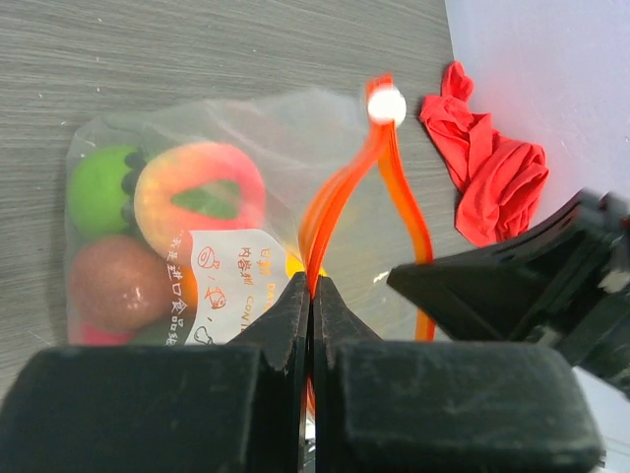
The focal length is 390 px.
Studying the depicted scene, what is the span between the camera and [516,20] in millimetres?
660

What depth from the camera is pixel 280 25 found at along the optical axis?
455 mm

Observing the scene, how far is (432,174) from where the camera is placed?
2.025 feet

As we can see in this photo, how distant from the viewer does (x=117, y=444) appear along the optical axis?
2.9 cm

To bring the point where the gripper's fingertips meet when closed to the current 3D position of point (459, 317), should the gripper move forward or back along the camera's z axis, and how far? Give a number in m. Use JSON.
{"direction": "forward", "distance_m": 0.074}

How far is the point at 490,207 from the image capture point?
638 millimetres

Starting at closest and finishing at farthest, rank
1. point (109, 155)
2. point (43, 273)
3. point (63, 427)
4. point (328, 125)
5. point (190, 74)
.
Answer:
point (63, 427)
point (43, 273)
point (109, 155)
point (190, 74)
point (328, 125)

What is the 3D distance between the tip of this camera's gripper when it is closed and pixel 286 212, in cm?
29.5

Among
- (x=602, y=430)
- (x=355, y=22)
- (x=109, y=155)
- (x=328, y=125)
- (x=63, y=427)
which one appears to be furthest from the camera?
(x=602, y=430)

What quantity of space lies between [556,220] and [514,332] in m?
0.060

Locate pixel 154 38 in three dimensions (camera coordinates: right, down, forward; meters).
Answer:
(-0.153, -0.188, 0.361)

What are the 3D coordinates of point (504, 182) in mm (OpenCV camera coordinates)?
(310, -91, 630)

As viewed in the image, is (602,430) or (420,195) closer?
(420,195)

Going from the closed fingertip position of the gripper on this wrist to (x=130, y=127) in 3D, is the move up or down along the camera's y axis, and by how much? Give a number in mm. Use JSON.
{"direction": "up", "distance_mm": 115}

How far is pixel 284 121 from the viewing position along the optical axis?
44.8cm

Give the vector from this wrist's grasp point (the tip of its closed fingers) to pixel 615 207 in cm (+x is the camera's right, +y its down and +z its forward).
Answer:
(14.8, -3.2, 3.6)

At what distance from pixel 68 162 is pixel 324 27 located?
35.6 cm

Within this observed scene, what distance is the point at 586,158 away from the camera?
613mm

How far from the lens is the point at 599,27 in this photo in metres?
0.576

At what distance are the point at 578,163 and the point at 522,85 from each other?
166 millimetres

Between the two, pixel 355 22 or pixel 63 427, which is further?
pixel 355 22

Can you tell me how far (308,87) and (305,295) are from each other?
1.342 ft

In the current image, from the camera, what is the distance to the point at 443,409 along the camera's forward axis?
0.031 meters

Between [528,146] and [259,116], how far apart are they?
44.9cm

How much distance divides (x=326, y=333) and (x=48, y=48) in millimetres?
356

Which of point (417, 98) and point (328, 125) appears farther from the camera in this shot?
point (417, 98)

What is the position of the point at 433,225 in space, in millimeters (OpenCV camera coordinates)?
(186, -20, 607)
